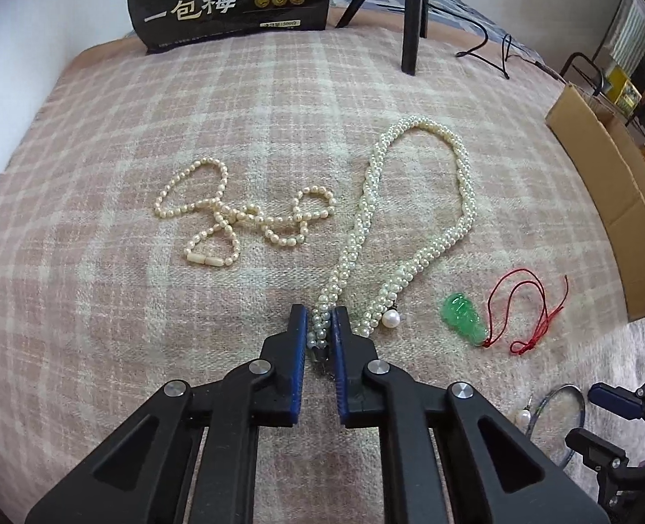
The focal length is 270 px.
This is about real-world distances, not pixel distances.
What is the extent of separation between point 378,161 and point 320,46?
175 millimetres

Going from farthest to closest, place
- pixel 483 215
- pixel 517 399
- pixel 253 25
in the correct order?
pixel 253 25 → pixel 483 215 → pixel 517 399

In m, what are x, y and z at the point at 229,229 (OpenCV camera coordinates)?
(-0.046, -0.016, 0.130)

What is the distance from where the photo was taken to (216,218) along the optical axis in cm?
13.1

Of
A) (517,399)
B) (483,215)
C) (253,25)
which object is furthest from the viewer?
(253,25)

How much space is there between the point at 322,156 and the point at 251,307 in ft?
0.309

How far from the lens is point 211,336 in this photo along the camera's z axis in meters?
0.112

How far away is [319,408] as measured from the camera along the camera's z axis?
10.5 centimetres

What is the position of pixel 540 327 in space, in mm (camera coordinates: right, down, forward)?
(128, 41, 120)

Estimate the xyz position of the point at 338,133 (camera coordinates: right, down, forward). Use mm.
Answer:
(11, -82, 162)

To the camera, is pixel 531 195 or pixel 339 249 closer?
pixel 339 249

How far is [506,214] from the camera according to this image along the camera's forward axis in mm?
149

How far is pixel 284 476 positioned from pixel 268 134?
0.187 metres

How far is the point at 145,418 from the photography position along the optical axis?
51mm

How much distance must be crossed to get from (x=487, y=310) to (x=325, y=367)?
0.288 ft

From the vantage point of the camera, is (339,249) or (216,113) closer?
(339,249)

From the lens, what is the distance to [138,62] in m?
0.200

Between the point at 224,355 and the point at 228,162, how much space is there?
0.349 feet

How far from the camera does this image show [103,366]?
0.098m

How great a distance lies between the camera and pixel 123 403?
9.4 cm

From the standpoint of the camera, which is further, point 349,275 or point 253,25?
point 253,25

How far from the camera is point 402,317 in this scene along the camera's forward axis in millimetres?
122

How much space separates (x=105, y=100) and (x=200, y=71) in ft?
0.350
